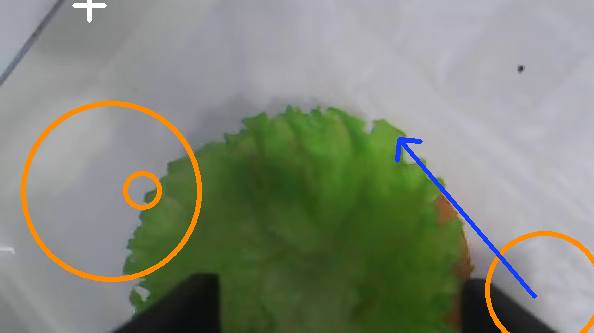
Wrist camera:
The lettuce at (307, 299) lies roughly 0.7 inches from the fingertips.
